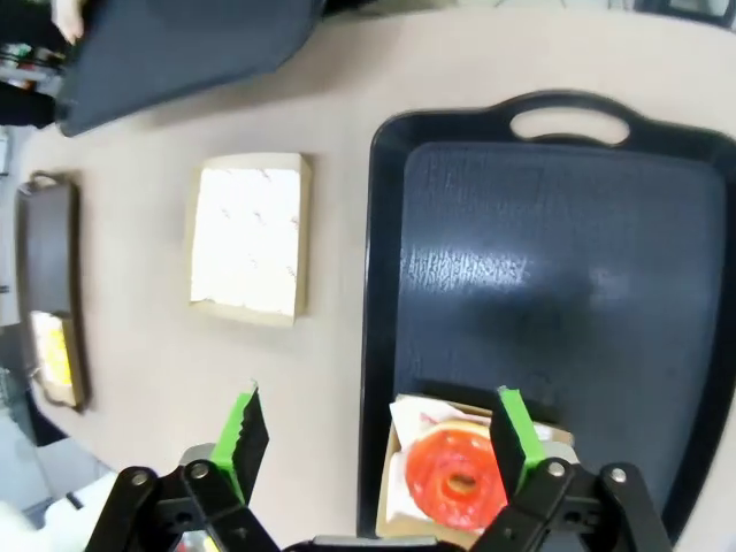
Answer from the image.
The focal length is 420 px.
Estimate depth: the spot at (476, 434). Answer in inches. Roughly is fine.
approximately 11 inches
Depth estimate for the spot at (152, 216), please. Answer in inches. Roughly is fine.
approximately 17 inches
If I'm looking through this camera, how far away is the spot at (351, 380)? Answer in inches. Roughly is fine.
approximately 14 inches
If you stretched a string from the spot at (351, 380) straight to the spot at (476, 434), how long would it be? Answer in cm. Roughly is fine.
approximately 12 centimetres
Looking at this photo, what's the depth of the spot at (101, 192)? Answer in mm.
approximately 488 millimetres
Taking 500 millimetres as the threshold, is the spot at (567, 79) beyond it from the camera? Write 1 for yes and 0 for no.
0
